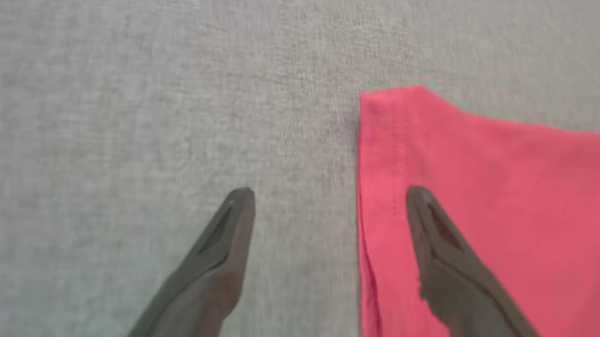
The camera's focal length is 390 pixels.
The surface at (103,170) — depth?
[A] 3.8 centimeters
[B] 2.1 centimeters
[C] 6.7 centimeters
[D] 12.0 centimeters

D

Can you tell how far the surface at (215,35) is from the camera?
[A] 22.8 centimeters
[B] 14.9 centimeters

B

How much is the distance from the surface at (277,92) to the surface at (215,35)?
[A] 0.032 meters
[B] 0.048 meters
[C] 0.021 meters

A

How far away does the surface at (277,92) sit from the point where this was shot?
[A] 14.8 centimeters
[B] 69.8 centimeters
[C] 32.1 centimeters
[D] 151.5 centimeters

A

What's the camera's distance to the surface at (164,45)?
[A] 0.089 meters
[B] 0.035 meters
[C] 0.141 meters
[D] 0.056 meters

C

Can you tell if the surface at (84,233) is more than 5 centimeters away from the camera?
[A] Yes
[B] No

A

